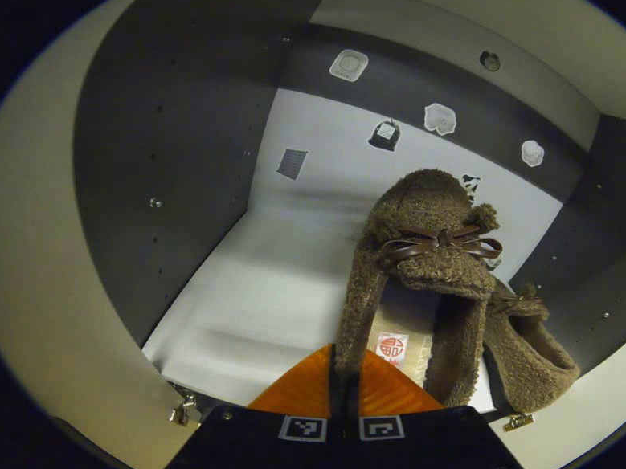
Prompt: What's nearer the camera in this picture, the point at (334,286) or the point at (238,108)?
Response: the point at (238,108)

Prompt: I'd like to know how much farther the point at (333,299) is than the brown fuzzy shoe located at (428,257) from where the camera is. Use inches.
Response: 5.9 in

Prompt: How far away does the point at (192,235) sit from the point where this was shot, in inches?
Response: 8.3 in

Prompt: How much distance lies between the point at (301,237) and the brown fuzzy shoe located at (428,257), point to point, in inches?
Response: 9.8 in

